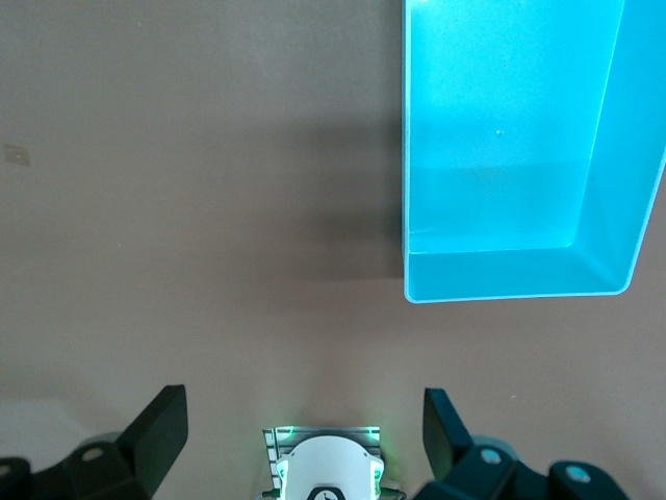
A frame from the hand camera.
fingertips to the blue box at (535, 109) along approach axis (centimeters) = 30.5
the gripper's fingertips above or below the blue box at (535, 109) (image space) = below
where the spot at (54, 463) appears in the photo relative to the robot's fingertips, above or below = below
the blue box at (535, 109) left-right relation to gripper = right
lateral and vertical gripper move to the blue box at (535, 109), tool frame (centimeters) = 23.7 right; 18.4 up
